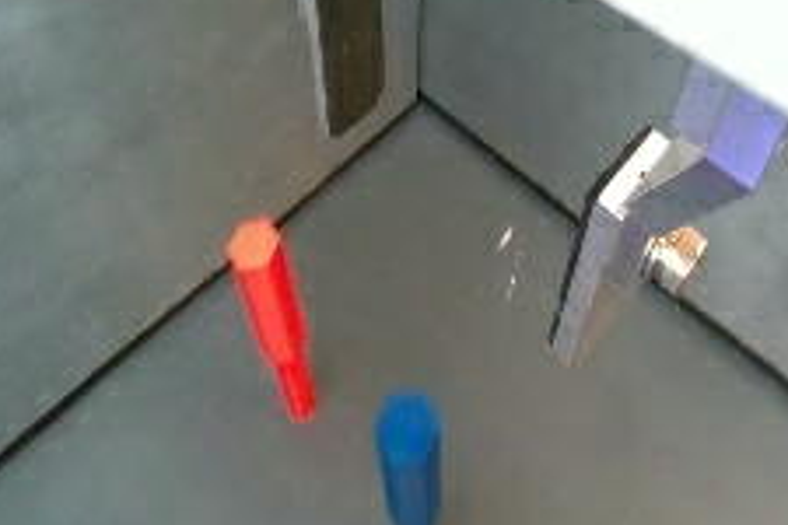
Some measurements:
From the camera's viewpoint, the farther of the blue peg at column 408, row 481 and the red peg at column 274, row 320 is the red peg.
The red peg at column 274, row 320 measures 2.2 cm across.
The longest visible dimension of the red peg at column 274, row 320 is 10.3 cm.
